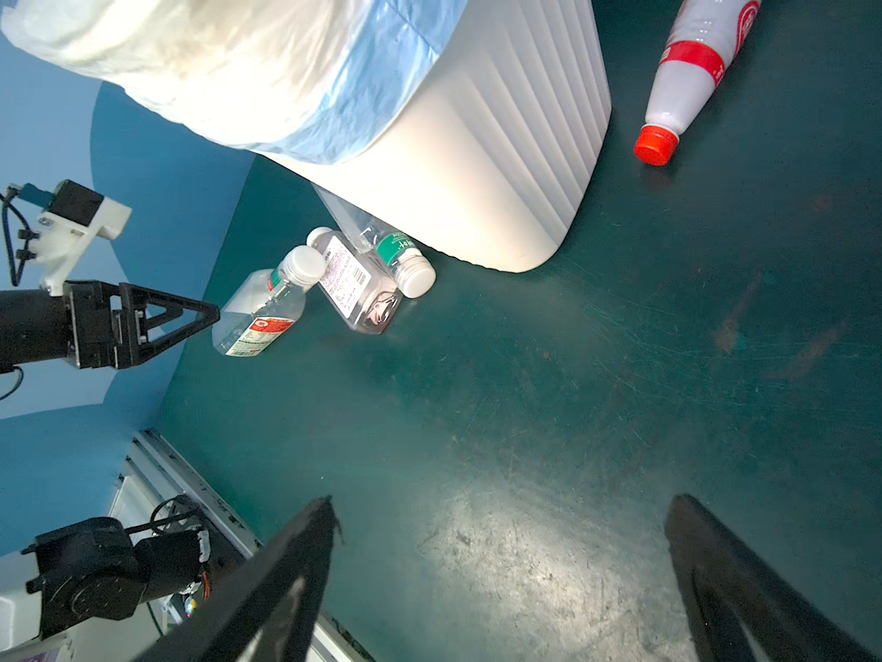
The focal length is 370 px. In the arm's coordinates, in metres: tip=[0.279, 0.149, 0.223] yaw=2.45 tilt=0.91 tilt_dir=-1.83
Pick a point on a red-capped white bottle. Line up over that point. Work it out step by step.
Red-capped white bottle: at (690, 75)
Where the gripper would land: (627, 467)
Error right in the picture ≈ 0.083 m
Error up in the picture ≈ 0.260 m
Picture right, in the arm's axes = (cos(yaw), sin(yaw)) = (cos(2.45), sin(2.45)) = (-0.770, 0.638)
Picture up, in the arm's axes = (-sin(yaw), cos(yaw)) = (-0.638, -0.770)
Move = error right × picture right + error up × picture up = 0.083 × (-0.770, 0.638) + 0.260 × (-0.638, -0.770) = (-0.230, -0.147) m
Goal = tip + move = (0.279, 0.149) + (-0.230, -0.147) = (0.049, 0.002) m
Length of the move = √((-0.230)² + (-0.147)²) = 0.273 m
Lined up to begin with (within 0.02 m)? 0.273 ≥ 0.02, so no
